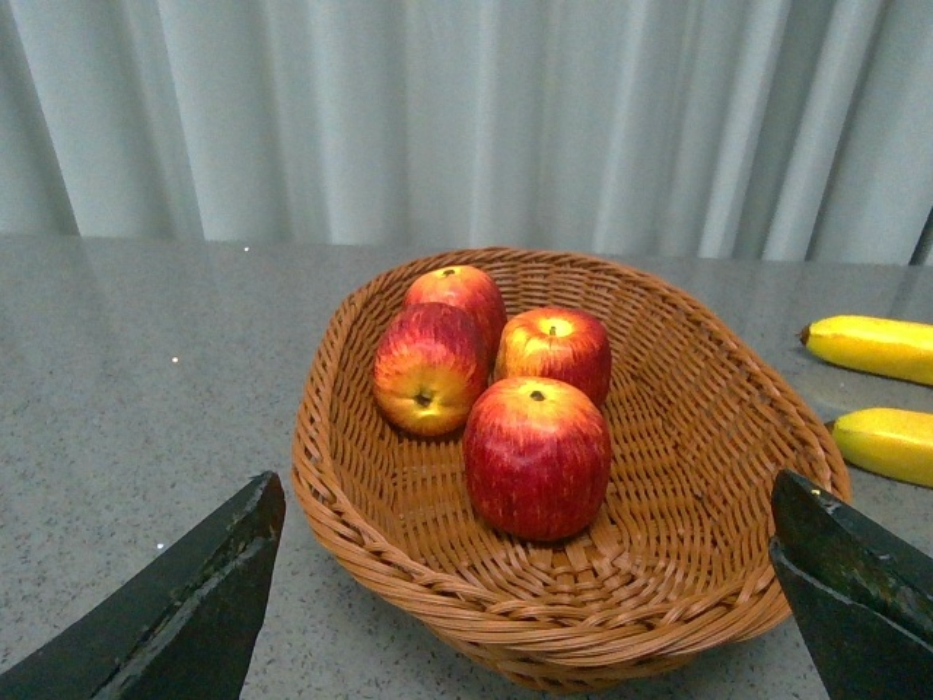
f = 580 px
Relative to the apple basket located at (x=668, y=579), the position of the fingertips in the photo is higher.
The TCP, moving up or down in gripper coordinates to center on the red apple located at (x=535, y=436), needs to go 8.2 cm down.
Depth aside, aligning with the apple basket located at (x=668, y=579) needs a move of 7.8 cm to the right and 13.6 cm down.
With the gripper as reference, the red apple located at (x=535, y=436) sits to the right.
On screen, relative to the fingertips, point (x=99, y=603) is lower.
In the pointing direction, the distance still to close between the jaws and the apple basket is 8.9 cm.
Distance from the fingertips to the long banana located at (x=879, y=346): 43.4 cm.
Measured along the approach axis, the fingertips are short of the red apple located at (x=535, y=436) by 11.9 cm.
